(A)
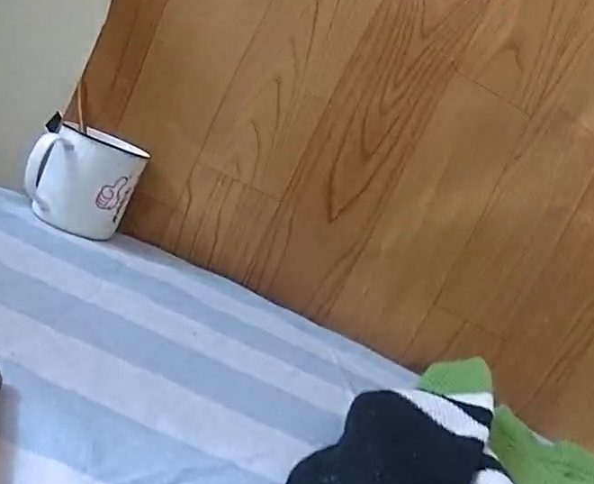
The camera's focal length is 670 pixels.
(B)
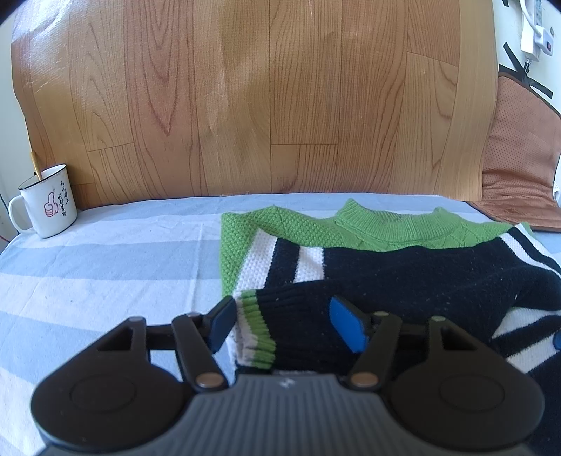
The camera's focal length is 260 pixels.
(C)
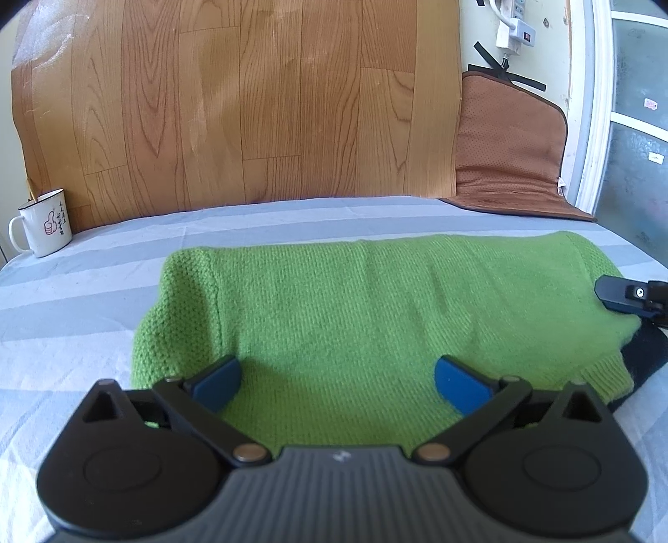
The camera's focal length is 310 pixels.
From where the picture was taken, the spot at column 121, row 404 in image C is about 7 cm away.
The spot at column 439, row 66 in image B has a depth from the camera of 25 cm.
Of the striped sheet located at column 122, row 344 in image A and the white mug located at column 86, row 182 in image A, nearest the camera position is the striped sheet.
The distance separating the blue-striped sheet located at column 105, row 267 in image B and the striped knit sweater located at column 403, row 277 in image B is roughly 27 cm.
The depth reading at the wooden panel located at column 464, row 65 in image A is 61 cm.
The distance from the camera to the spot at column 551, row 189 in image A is 63 cm.
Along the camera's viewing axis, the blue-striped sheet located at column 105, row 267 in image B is 22 cm out.
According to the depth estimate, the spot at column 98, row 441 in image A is 27 cm from the camera.
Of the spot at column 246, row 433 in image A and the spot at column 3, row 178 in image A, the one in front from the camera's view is the spot at column 246, row 433 in image A.
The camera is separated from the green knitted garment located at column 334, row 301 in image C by 17 cm.
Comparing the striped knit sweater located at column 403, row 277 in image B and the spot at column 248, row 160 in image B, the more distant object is the spot at column 248, row 160 in image B.
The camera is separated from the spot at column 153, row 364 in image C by 13 cm.
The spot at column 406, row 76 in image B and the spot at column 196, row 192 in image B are 32 cm apart.
